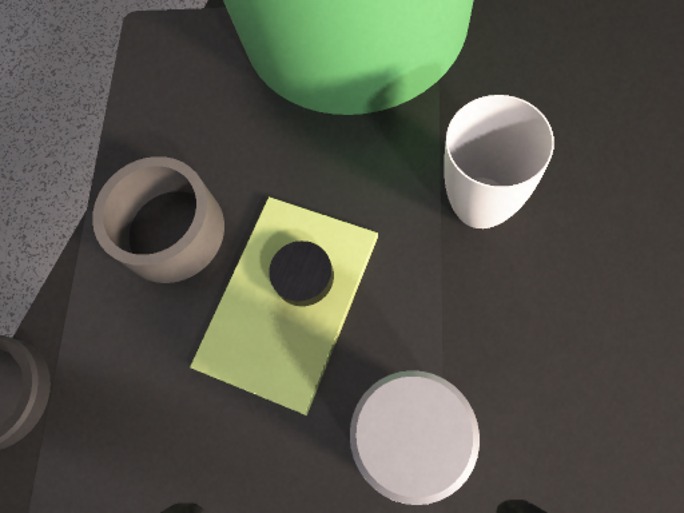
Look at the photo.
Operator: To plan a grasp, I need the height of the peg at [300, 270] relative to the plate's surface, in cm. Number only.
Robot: 1.7
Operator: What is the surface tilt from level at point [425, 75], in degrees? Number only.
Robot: 88
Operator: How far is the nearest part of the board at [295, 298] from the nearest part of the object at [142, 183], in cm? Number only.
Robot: 2.4
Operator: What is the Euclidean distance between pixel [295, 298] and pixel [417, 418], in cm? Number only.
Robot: 15.5
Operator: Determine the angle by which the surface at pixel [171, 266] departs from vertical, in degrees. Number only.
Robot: 1
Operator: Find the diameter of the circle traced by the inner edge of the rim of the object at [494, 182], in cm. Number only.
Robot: 6.8
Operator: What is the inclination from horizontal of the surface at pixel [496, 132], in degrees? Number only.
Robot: 86
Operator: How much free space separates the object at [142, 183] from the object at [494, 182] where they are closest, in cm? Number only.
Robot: 18.4
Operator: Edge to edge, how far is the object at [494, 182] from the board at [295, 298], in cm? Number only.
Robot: 6.3
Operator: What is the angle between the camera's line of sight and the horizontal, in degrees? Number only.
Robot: 70
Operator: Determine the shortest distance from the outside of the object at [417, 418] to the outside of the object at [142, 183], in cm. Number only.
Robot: 18.2
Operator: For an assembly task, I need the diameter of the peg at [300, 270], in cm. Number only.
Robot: 5.0
